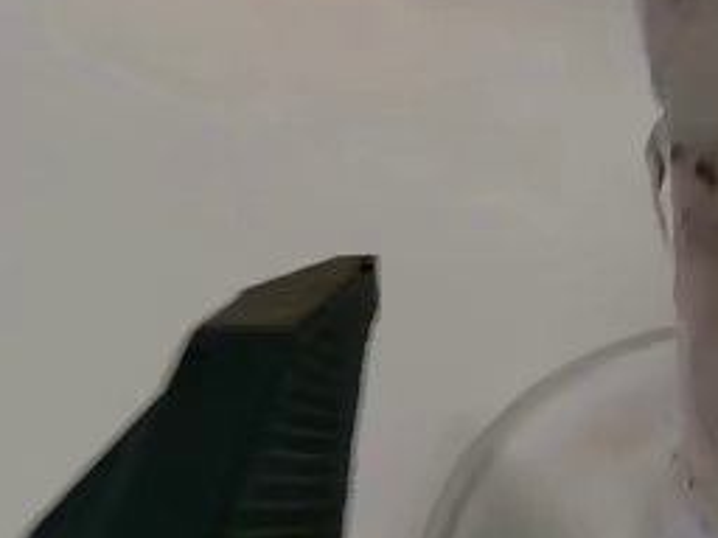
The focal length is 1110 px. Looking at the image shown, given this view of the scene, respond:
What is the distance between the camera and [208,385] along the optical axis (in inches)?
2.97

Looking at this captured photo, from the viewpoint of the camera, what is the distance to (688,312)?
89mm

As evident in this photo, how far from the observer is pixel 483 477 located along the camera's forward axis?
0.133 metres

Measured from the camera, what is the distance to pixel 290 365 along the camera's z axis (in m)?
0.077

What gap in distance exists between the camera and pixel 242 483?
2.68 inches

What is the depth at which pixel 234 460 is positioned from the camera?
6.9 centimetres

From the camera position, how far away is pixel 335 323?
8.5cm

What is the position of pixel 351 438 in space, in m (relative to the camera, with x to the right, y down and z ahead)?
(0.000, 0.013, 0.090)

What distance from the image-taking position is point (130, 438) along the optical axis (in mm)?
73

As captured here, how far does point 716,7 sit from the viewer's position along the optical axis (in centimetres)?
6.7
